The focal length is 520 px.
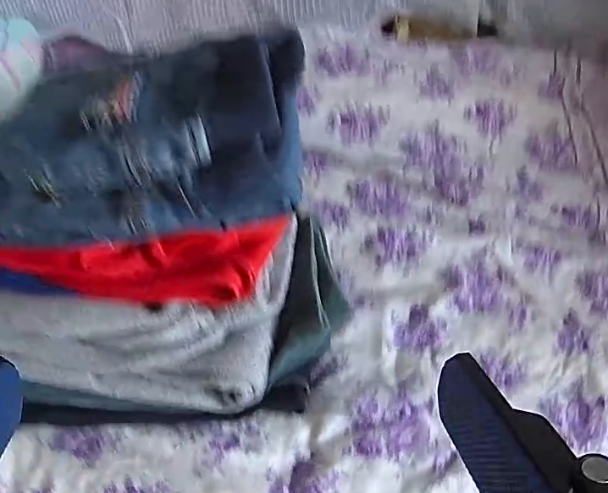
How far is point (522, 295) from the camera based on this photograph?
467mm

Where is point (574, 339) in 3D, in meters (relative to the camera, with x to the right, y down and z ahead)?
(0.253, 0.088, 0.435)

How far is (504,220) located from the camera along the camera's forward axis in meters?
0.524

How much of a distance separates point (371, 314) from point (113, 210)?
0.242m

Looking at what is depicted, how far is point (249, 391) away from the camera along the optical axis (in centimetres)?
31.7

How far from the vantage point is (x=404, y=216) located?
1.700 ft

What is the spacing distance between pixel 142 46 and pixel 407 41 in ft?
1.152

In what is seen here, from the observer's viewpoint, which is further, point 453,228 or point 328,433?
point 453,228

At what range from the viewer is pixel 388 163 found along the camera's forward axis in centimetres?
54.4

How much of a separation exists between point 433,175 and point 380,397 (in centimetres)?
25.7

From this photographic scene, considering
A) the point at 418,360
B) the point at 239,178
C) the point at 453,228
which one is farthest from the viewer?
the point at 453,228

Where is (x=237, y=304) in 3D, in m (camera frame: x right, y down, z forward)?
(-0.039, 0.035, 0.307)

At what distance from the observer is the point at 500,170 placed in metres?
0.548

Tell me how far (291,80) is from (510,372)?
29.1cm

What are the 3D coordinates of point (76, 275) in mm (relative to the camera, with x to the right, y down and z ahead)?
(-135, 19, 291)

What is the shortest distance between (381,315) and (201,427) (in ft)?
0.574

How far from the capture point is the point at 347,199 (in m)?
0.528

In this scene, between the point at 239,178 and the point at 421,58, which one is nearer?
the point at 239,178

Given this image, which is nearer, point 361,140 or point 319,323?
point 319,323

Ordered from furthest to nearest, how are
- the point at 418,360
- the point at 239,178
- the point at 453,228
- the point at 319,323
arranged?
the point at 453,228 > the point at 418,360 > the point at 319,323 > the point at 239,178

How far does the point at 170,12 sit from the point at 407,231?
405 millimetres

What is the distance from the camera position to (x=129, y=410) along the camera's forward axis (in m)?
0.340

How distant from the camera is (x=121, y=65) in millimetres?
358
